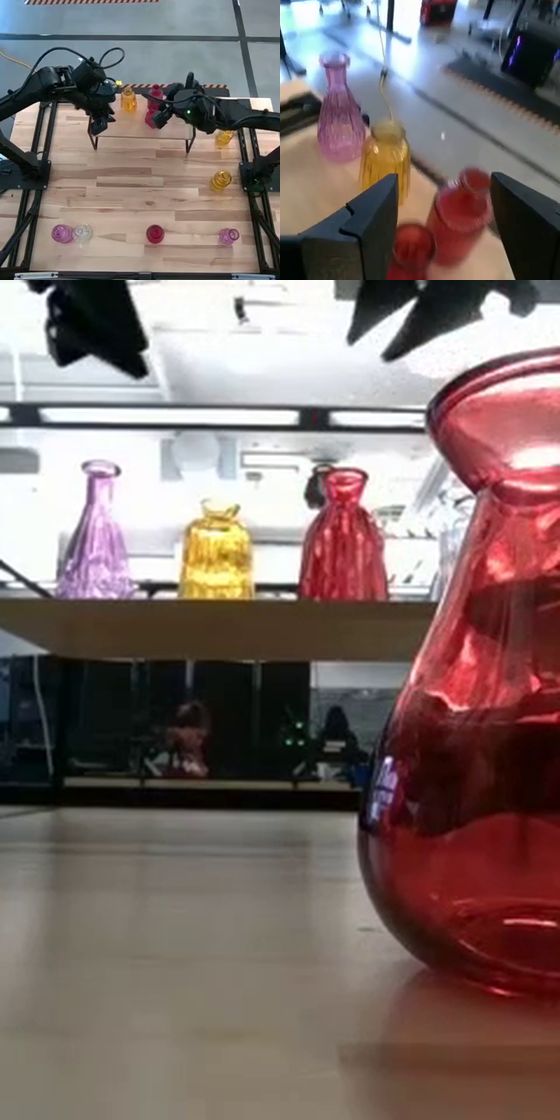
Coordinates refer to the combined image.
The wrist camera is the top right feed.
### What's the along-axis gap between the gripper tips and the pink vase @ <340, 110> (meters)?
0.223

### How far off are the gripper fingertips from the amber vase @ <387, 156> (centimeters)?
16.5

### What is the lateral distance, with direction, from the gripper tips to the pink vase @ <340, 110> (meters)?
0.117 to the left

